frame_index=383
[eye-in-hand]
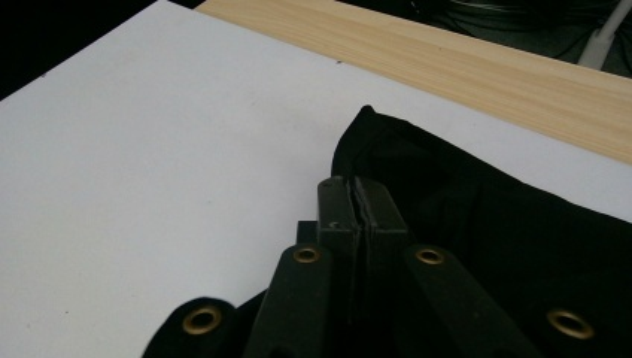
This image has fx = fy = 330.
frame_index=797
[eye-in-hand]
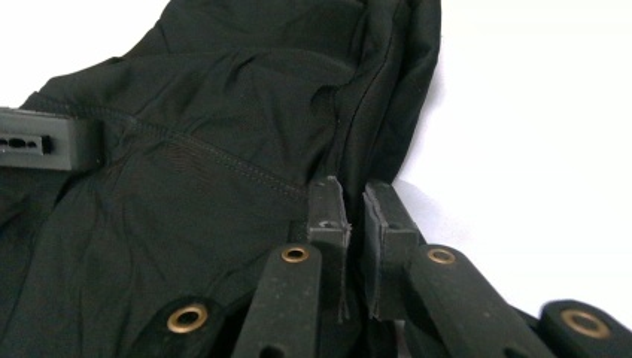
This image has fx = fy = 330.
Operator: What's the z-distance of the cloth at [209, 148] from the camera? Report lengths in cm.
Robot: Maybe 15.4 centimeters.
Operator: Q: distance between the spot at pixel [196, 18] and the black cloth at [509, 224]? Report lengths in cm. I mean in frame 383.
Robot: About 28.1 centimeters.
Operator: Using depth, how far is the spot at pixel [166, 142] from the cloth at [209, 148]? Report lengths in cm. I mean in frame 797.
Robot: Around 2.6 centimeters.
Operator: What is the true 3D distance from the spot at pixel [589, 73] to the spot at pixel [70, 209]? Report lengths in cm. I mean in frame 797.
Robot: 23.1 centimeters or so.
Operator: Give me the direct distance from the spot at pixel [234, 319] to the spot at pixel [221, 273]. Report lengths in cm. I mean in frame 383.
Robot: Roughly 9.8 centimeters.
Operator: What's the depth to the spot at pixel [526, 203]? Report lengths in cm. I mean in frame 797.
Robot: I'd estimate 9.8 centimeters.
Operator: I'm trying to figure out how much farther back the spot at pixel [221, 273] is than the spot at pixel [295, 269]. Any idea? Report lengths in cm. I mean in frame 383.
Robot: Around 8.4 centimeters, I think.
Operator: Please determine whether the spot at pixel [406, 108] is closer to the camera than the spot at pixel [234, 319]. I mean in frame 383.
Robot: No
